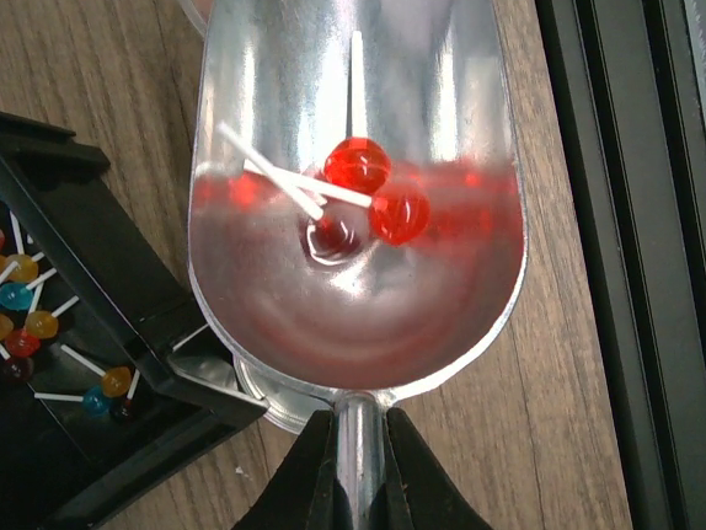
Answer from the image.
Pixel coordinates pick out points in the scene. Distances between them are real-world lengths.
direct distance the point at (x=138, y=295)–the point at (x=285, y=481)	14.5 cm
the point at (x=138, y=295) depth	18.9 cm
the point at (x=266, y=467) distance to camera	25.6 cm
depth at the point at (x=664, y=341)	23.4 cm
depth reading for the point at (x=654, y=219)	22.8 cm
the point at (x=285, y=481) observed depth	6.5 cm
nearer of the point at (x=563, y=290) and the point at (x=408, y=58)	the point at (x=408, y=58)
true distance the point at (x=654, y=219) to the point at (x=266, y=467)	23.2 cm
